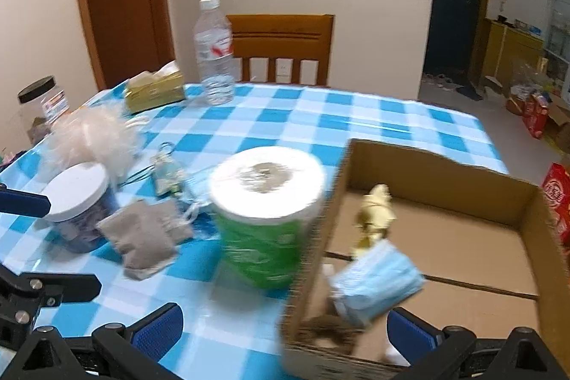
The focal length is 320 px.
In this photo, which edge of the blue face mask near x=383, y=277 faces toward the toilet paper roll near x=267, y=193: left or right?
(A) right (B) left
(B)
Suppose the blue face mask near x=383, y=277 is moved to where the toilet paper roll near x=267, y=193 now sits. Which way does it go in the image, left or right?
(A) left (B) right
(A)
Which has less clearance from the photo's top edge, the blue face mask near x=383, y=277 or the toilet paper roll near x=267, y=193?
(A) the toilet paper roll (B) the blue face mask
(A)
